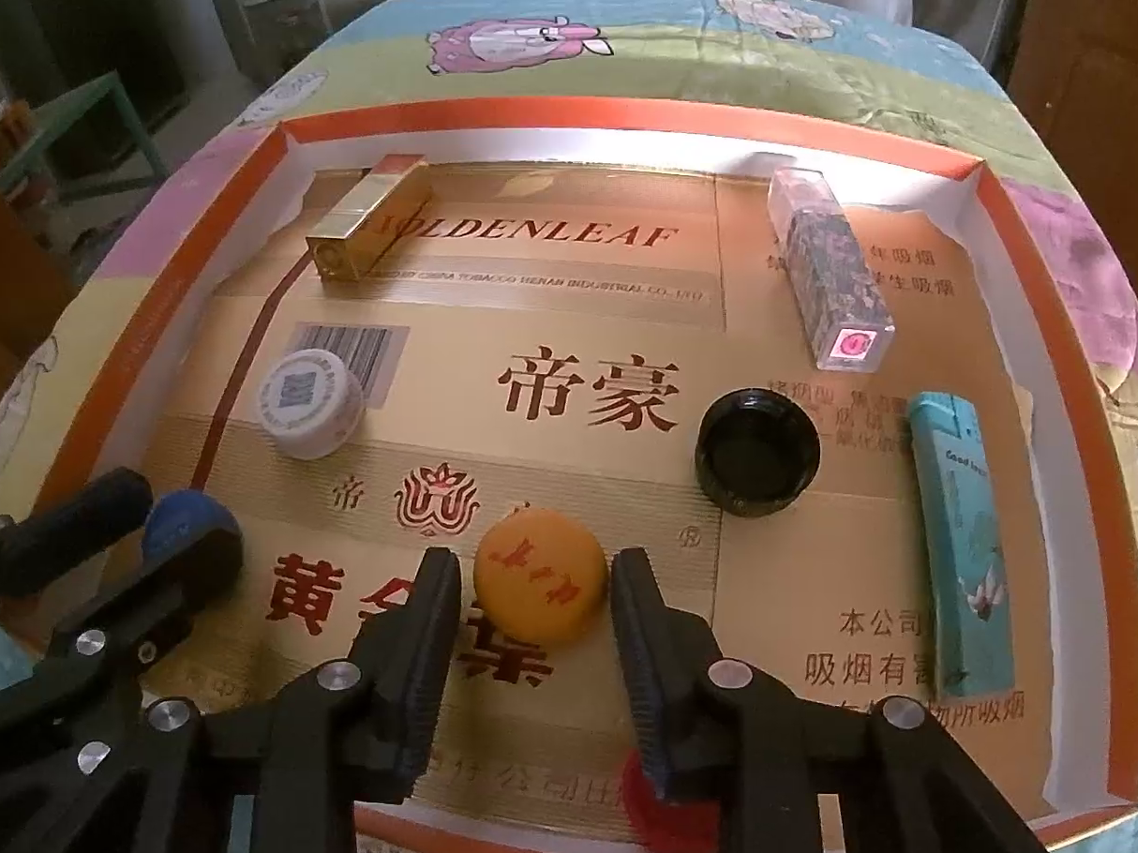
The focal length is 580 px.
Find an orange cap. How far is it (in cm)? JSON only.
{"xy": [540, 576], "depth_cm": 11.9}
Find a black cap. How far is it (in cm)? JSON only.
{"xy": [758, 451], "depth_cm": 13.3}
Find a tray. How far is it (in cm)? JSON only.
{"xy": [1021, 300], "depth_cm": 14.3}
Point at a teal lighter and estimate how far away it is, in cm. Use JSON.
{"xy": [963, 552], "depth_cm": 10.9}
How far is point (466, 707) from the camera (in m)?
0.118
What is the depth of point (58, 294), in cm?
22.5
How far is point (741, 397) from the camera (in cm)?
13.6
